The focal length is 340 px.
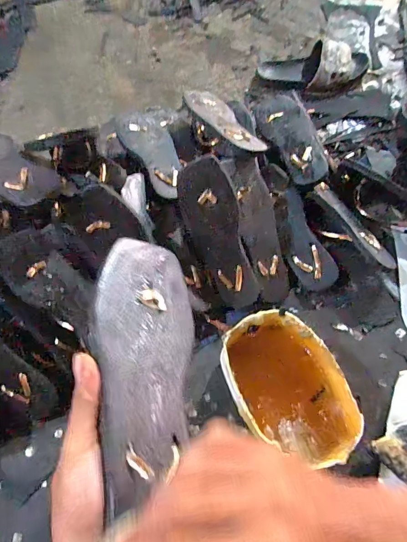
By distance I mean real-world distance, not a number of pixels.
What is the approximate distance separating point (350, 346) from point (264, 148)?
1.129 ft

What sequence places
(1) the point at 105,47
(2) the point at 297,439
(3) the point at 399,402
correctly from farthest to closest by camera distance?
(1) the point at 105,47 → (3) the point at 399,402 → (2) the point at 297,439

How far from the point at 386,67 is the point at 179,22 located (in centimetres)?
55.3

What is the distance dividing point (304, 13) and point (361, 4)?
0.523ft

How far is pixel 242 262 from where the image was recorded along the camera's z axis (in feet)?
1.762

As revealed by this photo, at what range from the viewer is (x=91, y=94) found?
2.481 ft

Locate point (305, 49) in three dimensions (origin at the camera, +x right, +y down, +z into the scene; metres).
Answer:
(0.265, -0.576, 0.883)

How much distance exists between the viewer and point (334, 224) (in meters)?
0.573

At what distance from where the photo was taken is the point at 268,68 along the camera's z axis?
0.819 m

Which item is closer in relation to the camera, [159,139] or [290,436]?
[290,436]

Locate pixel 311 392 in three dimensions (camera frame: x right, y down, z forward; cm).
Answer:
(14.0, 15.8, 44.2)

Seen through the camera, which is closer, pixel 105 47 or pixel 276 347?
pixel 276 347

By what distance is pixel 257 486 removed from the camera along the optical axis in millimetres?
167

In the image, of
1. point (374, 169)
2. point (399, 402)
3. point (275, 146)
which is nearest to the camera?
point (399, 402)

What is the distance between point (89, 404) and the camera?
0.238 metres

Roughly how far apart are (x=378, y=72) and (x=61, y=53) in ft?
2.547

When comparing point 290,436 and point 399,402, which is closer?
point 290,436

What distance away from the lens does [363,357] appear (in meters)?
0.524

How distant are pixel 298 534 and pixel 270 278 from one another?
42.5 centimetres

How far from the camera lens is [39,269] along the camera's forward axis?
0.476m

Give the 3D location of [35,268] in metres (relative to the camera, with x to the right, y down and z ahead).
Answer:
(-0.234, -0.003, 0.473)

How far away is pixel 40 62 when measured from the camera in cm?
83.0
